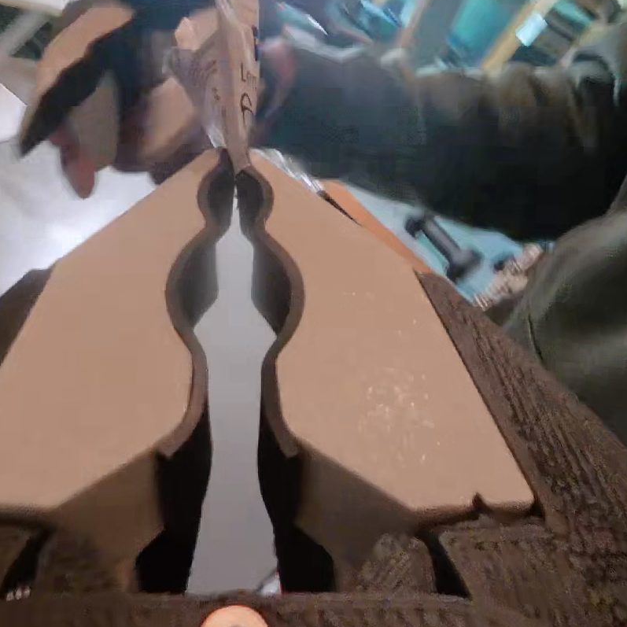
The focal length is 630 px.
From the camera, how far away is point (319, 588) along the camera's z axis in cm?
41.5

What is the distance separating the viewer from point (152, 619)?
5.5 cm

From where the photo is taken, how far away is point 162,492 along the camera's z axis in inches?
2.85

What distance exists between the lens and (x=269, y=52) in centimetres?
33.1

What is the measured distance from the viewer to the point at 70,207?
2.278ft

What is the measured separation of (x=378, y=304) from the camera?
9.3 centimetres

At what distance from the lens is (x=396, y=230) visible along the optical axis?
46.02 inches

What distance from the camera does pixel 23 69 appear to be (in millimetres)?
852
